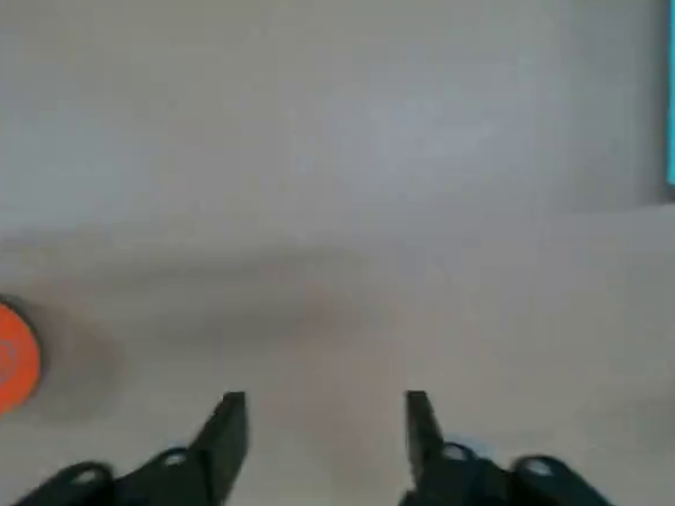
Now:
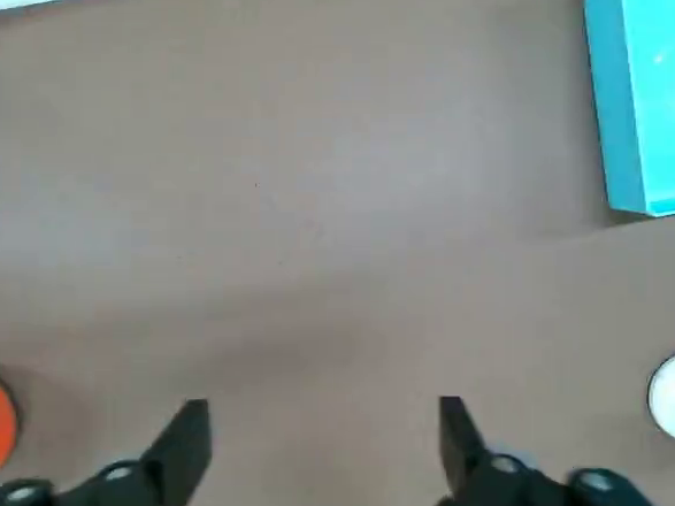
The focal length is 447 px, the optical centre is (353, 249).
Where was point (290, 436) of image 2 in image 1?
[319, 393]
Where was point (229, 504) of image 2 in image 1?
[252, 456]
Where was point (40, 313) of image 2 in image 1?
[68, 251]
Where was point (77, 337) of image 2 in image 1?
[106, 279]
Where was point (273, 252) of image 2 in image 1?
[316, 205]
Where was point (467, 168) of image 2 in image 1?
[527, 131]
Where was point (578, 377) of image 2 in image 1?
[616, 355]
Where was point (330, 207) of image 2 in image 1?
[380, 162]
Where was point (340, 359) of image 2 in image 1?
[377, 320]
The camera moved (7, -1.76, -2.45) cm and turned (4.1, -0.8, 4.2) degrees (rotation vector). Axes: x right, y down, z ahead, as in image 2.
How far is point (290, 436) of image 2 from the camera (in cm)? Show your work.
In image 1: (319, 393)
Lens distortion: small
Without the rotation = (319, 393) rotated by (-4.1, 0.8, -4.2) degrees = (337, 431)
Parallax in x = 337 − 290 = 47 px
Pixels from centre = 337 − 353 = -16 px
Depth = (focal length × move right − pixels from centre × move ahead) ÷ parallax = (447 × 7 − (-16) × (-2.45)) ÷ 47 = (3129 − 39.2) ÷ 47 = 3089.8 ÷ 47 = 65.7 cm
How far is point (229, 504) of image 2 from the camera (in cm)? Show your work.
In image 1: (252, 456)
Lens distortion: small
Without the rotation = (252, 456) rotated by (-4.1, 0.8, -4.2) degrees = (272, 503)
Parallax in x = 272 − 229 = 43 px
Pixels from centre = 272 − 353 = -81 px
Depth = (focal length × move right − pixels from centre × move ahead) ÷ parallax = (447 × 7 − (-81) × (-2.45)) ÷ 43 = (3129 − 198.45) ÷ 43 = 2930.55 ÷ 43 = 68.2 cm
